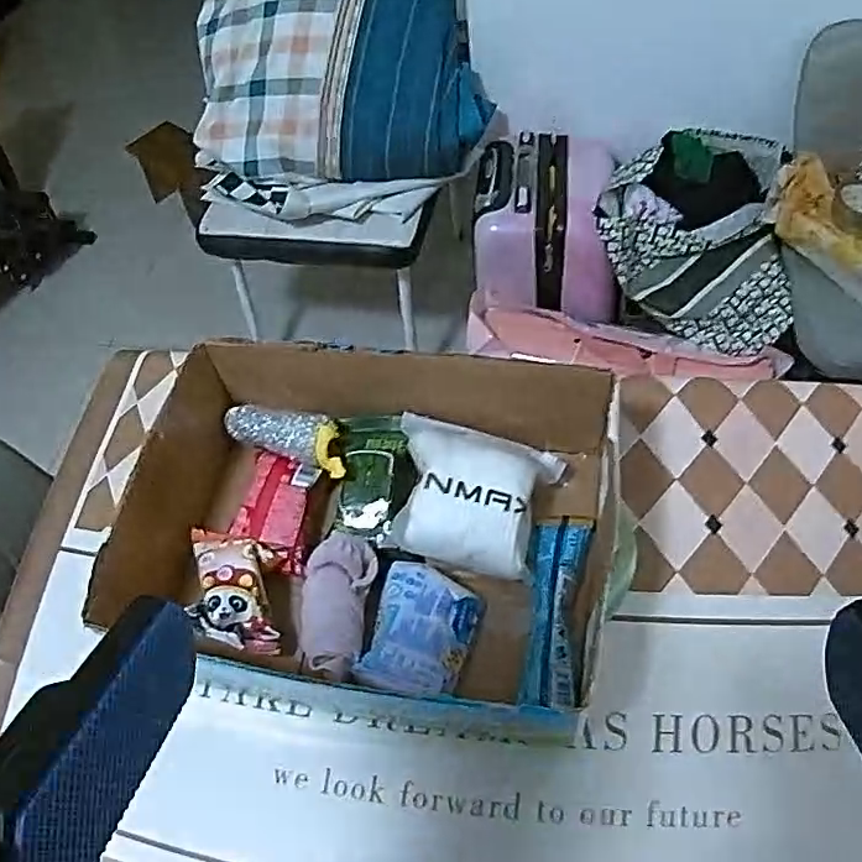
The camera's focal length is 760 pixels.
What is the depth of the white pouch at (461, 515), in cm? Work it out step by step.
Actual size ≈ 10.0 cm
Opposite edges: (446, 567), (485, 433)
Apparent size = √((485 − 446)² + (567 − 433)²) = 140 px
Depth = focal length × actual size ÷ apparent size = 760 × 10.0 ÷ 140 = 54.3 cm
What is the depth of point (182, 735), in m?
0.47
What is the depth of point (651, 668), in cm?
49.7
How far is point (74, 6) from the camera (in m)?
3.09
